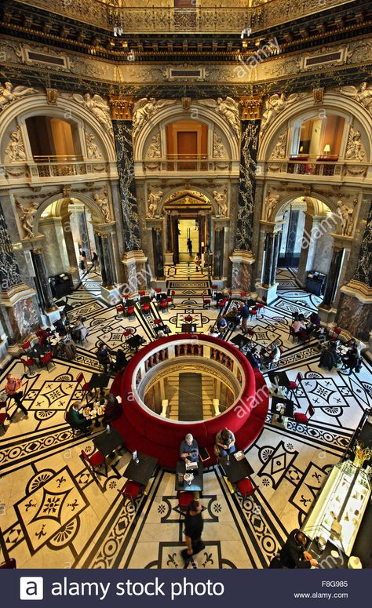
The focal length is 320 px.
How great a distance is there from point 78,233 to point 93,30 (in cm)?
1195

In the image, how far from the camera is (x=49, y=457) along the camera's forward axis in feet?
26.9

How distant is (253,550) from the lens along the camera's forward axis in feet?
20.5

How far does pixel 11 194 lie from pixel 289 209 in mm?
14622

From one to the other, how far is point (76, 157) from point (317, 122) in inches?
498

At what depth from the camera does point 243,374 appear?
9.72 m

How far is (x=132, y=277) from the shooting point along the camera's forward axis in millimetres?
16281

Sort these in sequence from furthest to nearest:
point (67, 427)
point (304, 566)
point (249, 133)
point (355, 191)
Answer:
point (249, 133)
point (355, 191)
point (67, 427)
point (304, 566)

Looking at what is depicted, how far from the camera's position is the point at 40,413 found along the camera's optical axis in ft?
31.1

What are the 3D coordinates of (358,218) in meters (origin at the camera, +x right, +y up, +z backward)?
(6.29, 3.12, -11.50)

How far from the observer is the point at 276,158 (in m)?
13.6

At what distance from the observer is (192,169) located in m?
15.2

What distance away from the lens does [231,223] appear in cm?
1559

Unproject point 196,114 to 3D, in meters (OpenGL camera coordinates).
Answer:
(0.47, 8.40, -13.98)

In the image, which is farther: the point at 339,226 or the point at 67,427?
the point at 339,226

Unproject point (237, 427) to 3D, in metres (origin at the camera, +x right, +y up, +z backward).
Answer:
(1.37, -3.28, -8.39)

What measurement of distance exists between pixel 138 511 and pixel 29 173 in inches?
452

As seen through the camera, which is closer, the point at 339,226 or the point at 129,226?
the point at 339,226

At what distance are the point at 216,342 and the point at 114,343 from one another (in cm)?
432

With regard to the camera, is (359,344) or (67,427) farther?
(359,344)

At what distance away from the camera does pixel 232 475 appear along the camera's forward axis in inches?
279

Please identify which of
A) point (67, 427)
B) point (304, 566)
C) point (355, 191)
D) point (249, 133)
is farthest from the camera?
point (249, 133)

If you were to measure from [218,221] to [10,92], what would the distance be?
950cm
